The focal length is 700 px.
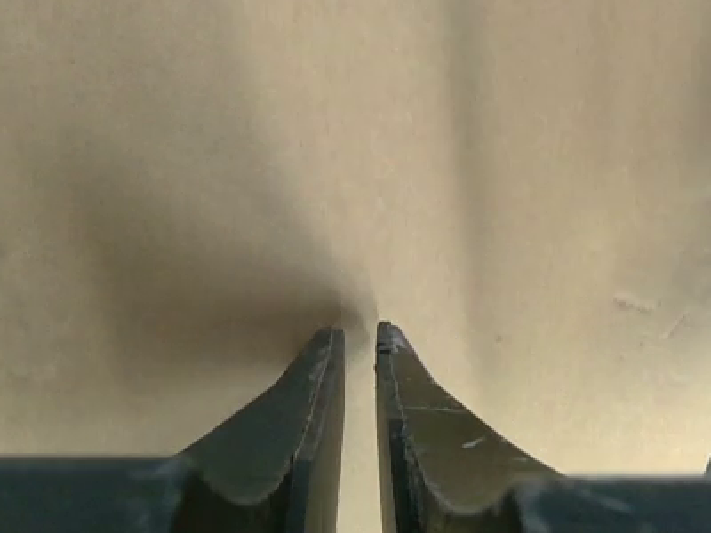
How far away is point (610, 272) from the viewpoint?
0.185 meters

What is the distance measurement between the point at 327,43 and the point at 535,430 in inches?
4.71

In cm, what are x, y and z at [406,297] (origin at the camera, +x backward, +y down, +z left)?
(-15.2, 0.7, -1.1)

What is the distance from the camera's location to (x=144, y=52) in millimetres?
108

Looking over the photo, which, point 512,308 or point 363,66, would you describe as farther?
point 512,308

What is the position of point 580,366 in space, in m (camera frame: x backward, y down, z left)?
(-0.191, 0.027, -0.061)

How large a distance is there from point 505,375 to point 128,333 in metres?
0.097

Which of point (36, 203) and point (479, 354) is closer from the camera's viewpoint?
point (36, 203)

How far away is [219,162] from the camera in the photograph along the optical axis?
0.121 metres

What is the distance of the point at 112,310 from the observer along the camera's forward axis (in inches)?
4.65

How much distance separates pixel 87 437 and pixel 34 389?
1.3 cm

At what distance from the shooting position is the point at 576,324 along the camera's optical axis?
18.4cm

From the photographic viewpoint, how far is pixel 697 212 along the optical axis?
196mm

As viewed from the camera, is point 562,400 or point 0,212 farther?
point 562,400

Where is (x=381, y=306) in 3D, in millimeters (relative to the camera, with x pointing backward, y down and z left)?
(-150, 9, -5)

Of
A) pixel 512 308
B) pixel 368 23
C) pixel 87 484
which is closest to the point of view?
pixel 87 484

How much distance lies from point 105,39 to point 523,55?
87mm

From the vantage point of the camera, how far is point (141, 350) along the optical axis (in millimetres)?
123

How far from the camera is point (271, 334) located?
137mm

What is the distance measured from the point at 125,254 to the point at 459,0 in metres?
0.081

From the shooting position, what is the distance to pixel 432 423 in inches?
3.64

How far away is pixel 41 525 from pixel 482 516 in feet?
0.079

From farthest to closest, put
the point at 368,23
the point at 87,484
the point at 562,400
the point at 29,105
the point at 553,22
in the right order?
the point at 562,400 > the point at 553,22 > the point at 368,23 > the point at 29,105 > the point at 87,484
